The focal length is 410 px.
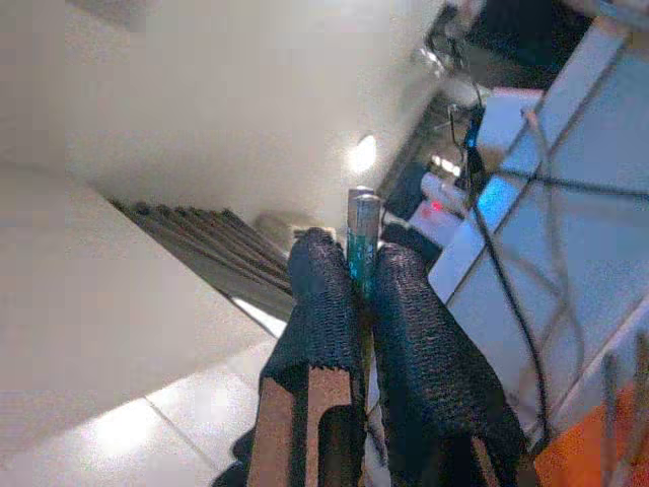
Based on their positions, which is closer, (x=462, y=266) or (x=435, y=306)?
(x=435, y=306)

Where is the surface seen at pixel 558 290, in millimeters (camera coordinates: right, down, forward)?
(248, 46, 432)

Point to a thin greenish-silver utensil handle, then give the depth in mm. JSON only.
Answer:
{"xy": [362, 228], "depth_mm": 90}

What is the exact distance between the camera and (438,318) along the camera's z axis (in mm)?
69

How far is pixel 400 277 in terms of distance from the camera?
0.263ft

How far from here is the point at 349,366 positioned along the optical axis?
62 mm

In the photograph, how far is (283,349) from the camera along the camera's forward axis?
0.066 meters

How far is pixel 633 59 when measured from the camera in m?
0.406

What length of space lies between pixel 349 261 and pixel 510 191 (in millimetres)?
413

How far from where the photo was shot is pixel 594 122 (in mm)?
420

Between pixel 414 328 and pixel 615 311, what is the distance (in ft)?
1.492

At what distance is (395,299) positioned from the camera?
0.242ft

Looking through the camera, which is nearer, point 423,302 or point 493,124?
point 423,302

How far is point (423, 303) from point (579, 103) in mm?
460

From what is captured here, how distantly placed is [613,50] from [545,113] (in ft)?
0.268

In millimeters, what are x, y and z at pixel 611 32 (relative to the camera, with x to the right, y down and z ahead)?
(284, -212, 400)

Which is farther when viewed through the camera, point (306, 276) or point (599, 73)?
point (599, 73)

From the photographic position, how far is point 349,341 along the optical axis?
6.5cm
